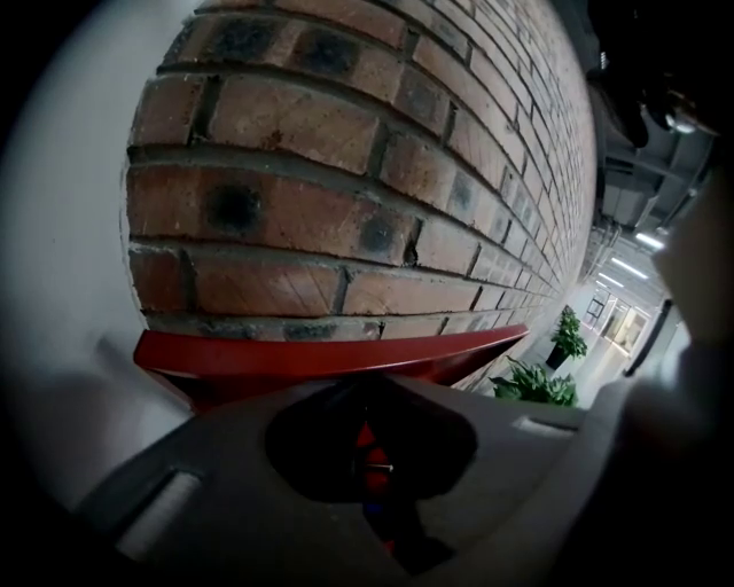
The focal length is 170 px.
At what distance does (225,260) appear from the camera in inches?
4.00

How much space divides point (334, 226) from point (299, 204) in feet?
0.10

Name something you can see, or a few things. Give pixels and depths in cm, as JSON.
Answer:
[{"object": "brick wall", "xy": [345, 139], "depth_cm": 9.8}]

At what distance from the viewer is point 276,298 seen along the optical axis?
0.13 m

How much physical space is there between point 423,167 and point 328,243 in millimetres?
107

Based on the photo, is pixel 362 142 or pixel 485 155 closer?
pixel 362 142

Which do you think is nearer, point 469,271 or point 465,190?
point 465,190

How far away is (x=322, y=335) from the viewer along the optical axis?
16.9 centimetres

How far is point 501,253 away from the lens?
25.1 centimetres

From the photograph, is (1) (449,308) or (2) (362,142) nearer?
(2) (362,142)

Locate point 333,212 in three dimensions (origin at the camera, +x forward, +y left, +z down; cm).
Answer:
(12.0, 2.5, -5.6)

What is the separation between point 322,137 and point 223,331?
0.561 feet

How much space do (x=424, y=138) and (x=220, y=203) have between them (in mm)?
166

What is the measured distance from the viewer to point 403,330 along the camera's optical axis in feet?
0.73

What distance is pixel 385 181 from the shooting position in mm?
124

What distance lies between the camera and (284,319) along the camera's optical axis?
143mm

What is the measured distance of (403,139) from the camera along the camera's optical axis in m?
0.11

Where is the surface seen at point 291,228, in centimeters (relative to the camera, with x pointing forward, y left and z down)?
(11.3, 5.3, -4.2)
